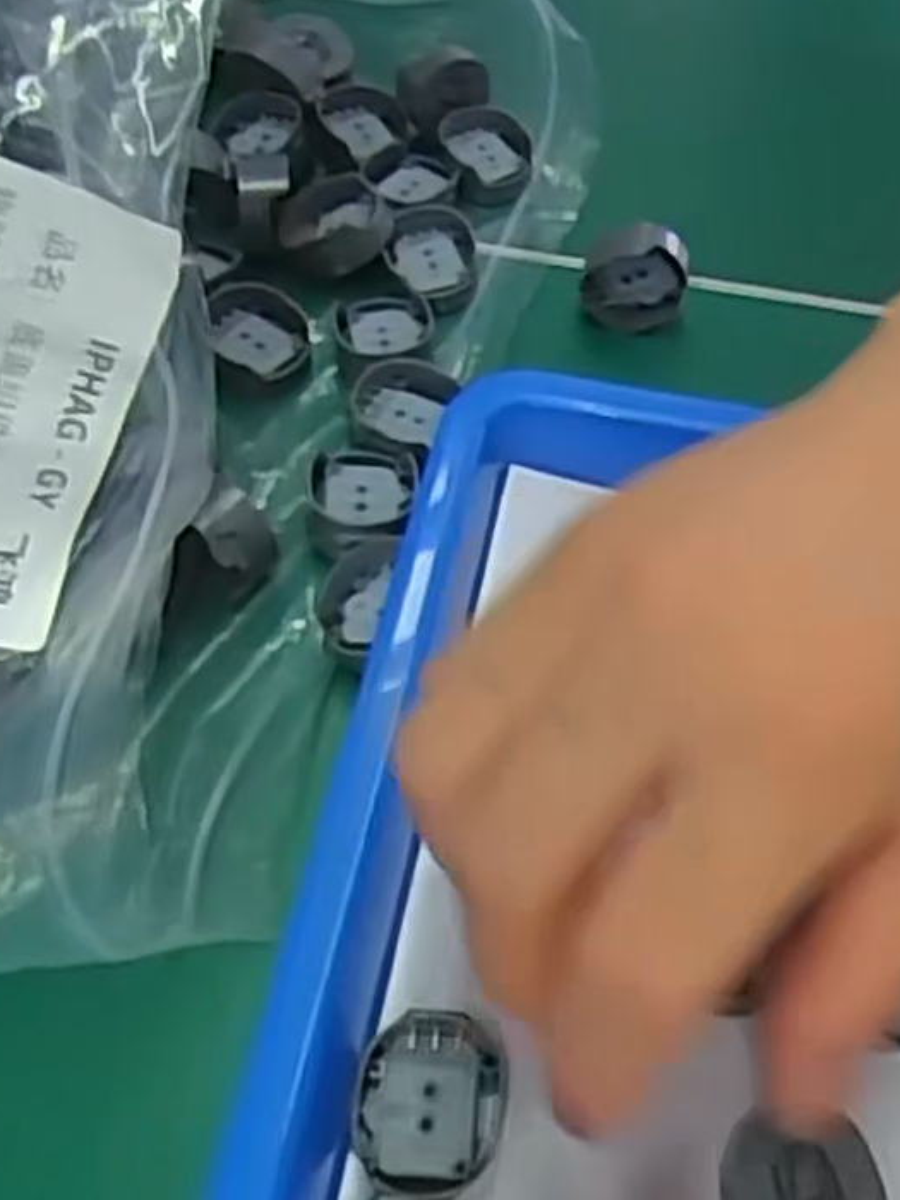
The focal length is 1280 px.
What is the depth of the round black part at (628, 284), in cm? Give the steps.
Edge pixels: (634, 223), (634, 333)
Real size ≈ 3.0 cm
Size in pixels = 333 - 223 = 110 px
Distance from the camera = focal length * real size / size in pixels = 1280 * 3.0 / 110 = 34.9 cm
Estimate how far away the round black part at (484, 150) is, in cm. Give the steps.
Edge pixels: (486, 105), (486, 207)
Real size ≈ 3.0 cm
Size in pixels = 207 - 105 = 102 px
Distance from the camera = focal length * real size / size in pixels = 1280 * 3.0 / 102 = 37.6 cm
